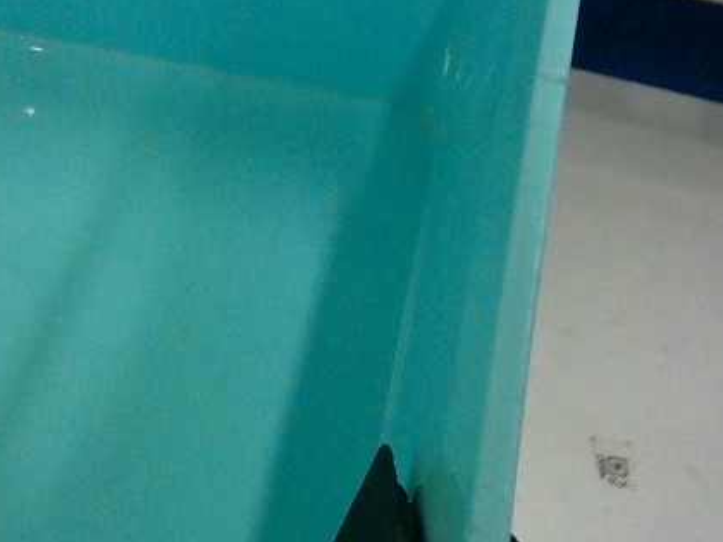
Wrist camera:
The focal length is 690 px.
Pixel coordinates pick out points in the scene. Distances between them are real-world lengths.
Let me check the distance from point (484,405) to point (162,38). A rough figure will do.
approx 6 in
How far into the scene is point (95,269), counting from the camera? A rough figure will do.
Around 7 in.
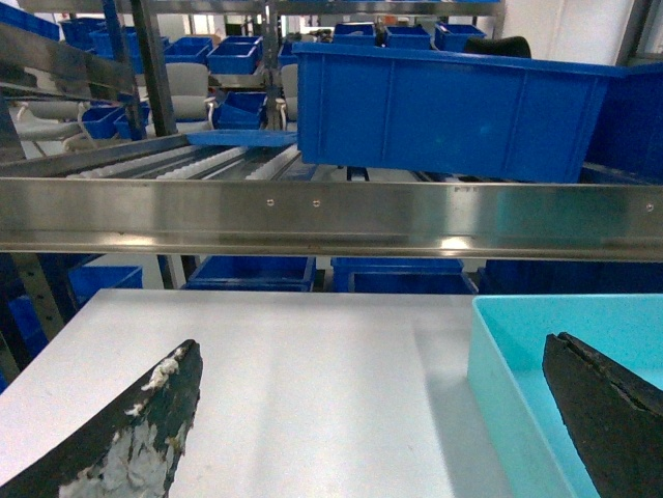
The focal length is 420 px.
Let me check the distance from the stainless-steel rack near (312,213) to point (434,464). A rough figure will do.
approx 12 in
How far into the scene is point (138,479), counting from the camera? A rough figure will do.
Around 3 in.
